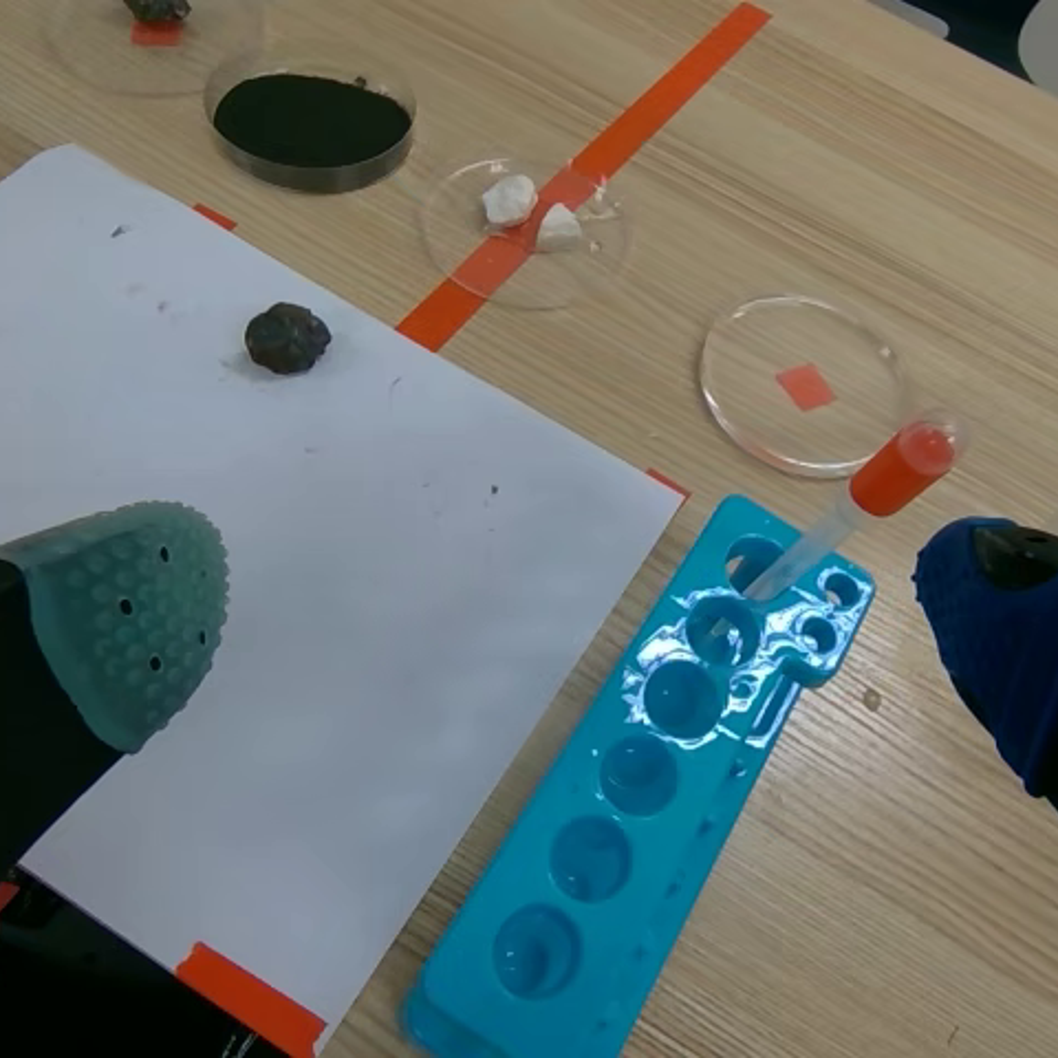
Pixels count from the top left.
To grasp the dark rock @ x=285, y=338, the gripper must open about 2.7 cm.
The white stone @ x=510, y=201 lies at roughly 37.4 cm from the camera.
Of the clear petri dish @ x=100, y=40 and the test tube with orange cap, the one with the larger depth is the clear petri dish.
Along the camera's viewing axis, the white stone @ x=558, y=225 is 37.5 cm out.
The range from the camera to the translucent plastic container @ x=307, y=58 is 41.2 cm.
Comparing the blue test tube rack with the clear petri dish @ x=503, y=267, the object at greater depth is the clear petri dish.
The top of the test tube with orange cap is 15.8 cm above the table.
